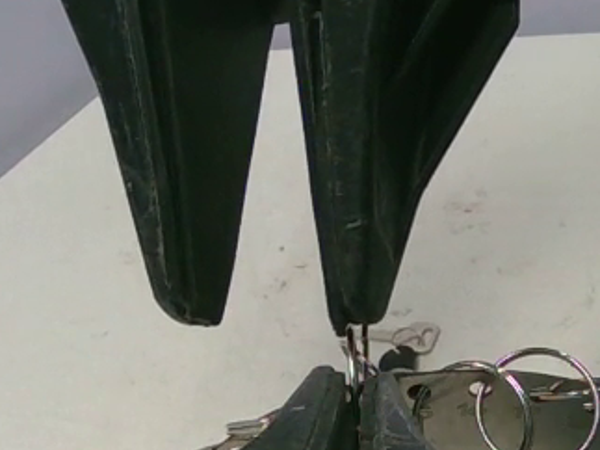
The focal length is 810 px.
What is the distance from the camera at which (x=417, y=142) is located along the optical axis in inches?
5.85

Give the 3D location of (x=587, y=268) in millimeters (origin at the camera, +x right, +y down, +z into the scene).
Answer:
(170, 25, 458)

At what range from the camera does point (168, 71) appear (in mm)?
137

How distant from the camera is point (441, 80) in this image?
0.513 ft

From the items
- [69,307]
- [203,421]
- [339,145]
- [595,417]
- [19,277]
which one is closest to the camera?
[339,145]

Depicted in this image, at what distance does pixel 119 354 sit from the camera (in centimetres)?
53.0

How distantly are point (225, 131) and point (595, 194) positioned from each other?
413 mm

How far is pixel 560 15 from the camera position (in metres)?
0.754

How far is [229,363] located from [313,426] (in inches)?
15.16

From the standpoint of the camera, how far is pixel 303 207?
60.5 cm

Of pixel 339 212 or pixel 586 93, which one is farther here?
pixel 586 93

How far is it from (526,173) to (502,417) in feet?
1.384

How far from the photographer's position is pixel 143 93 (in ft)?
0.444

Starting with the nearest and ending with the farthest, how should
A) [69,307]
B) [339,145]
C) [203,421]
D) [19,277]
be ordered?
1. [339,145]
2. [203,421]
3. [69,307]
4. [19,277]

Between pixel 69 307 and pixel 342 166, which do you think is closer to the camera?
pixel 342 166

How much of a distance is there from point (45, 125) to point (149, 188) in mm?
798

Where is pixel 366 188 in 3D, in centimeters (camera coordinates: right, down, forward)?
(1.1, -0.6, 12.6)

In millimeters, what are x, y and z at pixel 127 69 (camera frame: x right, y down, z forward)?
(-27, -25, 136)

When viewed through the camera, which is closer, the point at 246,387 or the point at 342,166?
the point at 342,166

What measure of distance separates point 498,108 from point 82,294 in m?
0.348

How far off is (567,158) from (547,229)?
0.266ft

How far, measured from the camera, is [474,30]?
15.9 centimetres

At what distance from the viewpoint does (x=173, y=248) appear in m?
0.138
